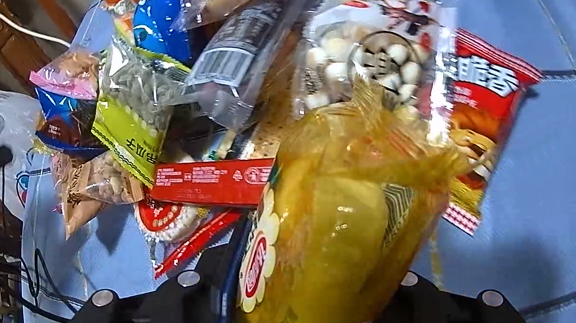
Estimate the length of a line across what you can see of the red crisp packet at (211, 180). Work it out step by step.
Actual size ≈ 2.7 cm
Opposite edges: (211, 161), (211, 206)
Size in pixels = 206 − 161 = 45 px
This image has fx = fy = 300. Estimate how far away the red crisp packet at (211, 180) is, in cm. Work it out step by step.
Depth = focal length × actual size / size in pixels = 300 × 2.7 / 45 = 18.0 cm
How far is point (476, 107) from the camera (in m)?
0.149
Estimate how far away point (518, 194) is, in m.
0.150
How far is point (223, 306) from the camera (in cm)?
7.0
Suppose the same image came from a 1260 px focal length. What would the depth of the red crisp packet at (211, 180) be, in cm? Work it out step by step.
Depth = focal length × actual size / size in pixels = 1260 × 2.7 / 45 = 75.6 cm
